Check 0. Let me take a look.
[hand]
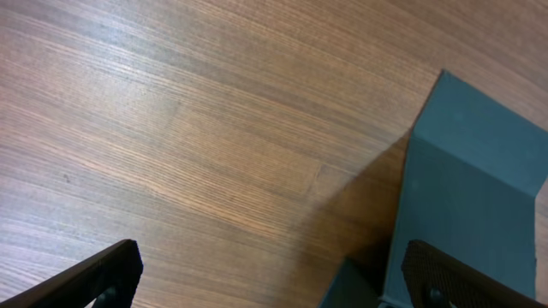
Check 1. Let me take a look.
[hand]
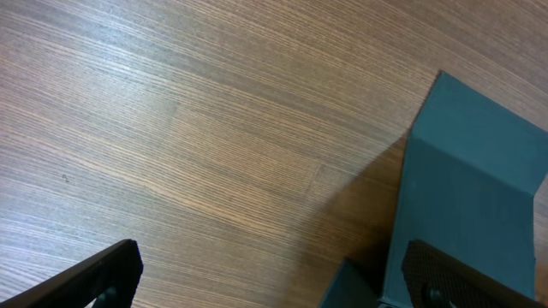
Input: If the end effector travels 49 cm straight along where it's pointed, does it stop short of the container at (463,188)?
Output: No
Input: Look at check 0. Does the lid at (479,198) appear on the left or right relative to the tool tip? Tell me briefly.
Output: Going by the photo, right.
